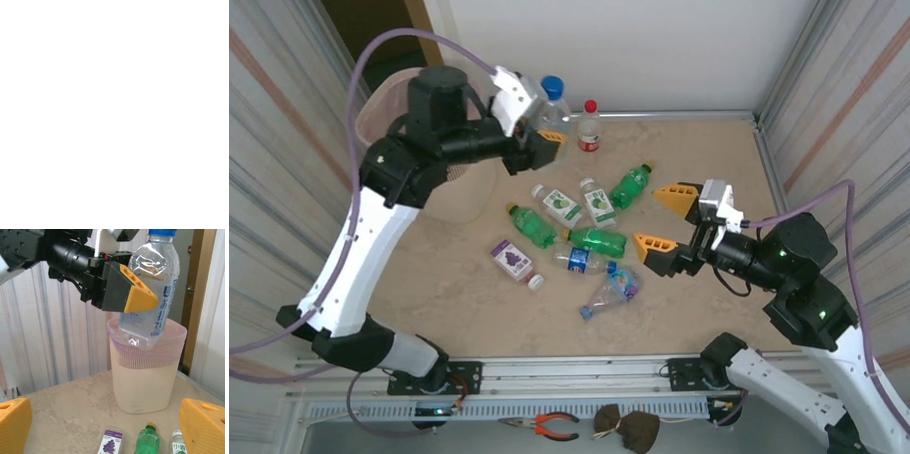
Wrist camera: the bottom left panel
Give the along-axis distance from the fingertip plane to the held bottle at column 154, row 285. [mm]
166 mm
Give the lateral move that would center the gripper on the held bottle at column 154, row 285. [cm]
6.0 cm to the right
